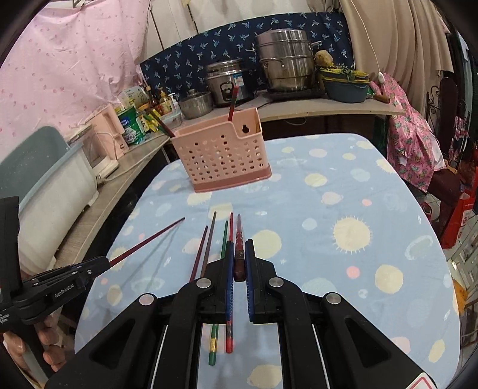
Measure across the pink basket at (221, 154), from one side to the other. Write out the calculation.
Real size ≈ 15.9 cm
Edges: (212, 119), (230, 187)
Apparent size = √((230 - 212)² + (187 - 119)²) = 70 px
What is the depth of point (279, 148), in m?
0.49
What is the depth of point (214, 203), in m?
0.38
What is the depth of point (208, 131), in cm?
33.0
